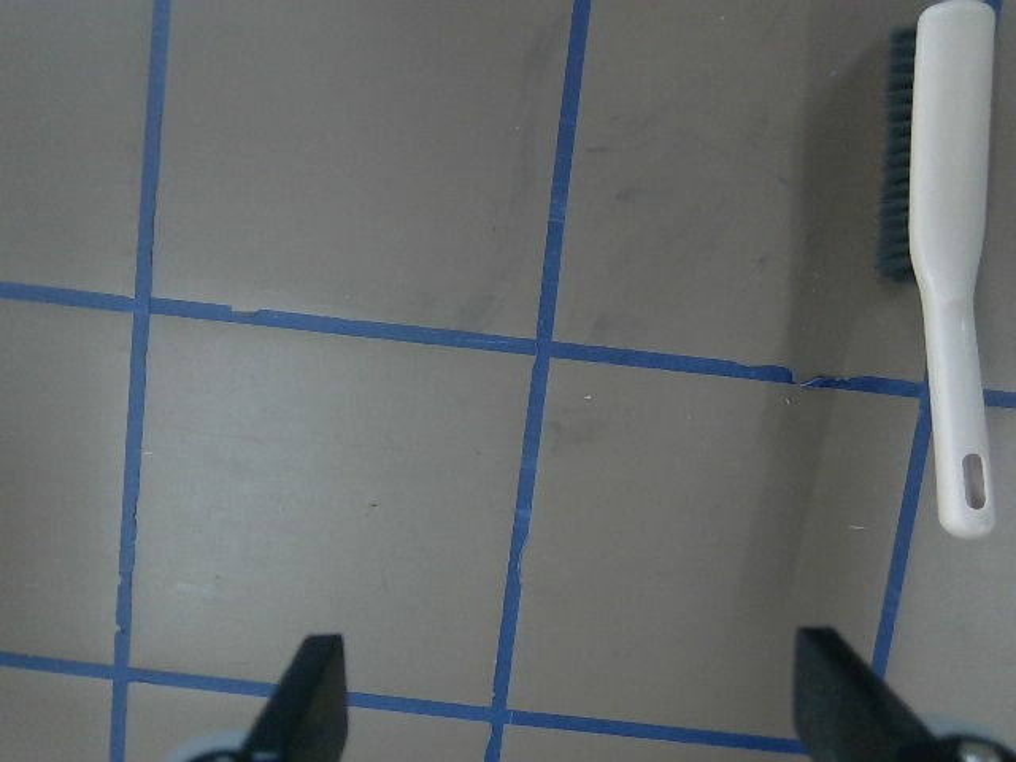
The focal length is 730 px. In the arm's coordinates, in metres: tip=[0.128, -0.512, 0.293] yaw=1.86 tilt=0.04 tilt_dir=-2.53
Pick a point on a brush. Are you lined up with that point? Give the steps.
Brush: pixel (940, 62)
Where the gripper would land: (538, 449)
Offset right in the picture ≈ 0.209 m
Offset up in the picture ≈ 0.209 m
Picture right, in the arm's axes = (cos(yaw), sin(yaw)) = (cos(1.86), sin(1.86)) = (-0.285, 0.958)
Picture up, in the arm's axes = (-sin(yaw), cos(yaw)) = (-0.958, -0.285)
Move = offset right * picture right + offset up * picture up = 0.209 * (-0.285, 0.958) + 0.209 * (-0.958, -0.285) = (-0.260, 0.141) m
Target = tip + move = (0.128, -0.512) + (-0.260, 0.141) = (-0.132, -0.371) m
Distance to move = sqrt((-0.260)^2 + 0.141^2) = 0.296 m
Lined up (within 0.02 m)? 0.296 >= 0.02, so no
